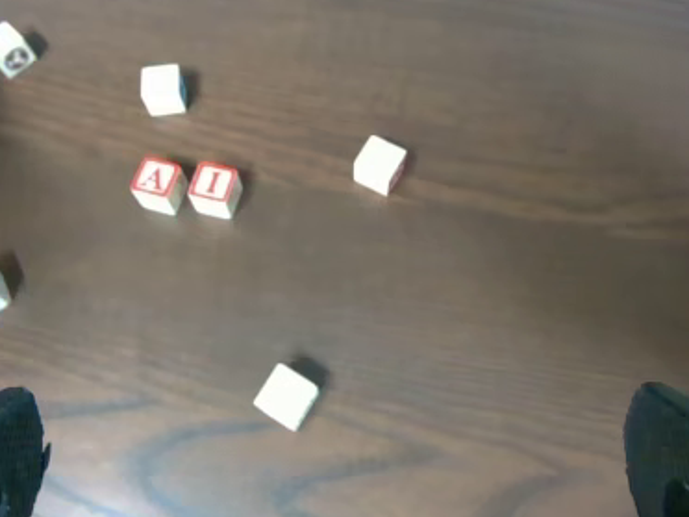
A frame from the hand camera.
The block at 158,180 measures 0.04 m across.
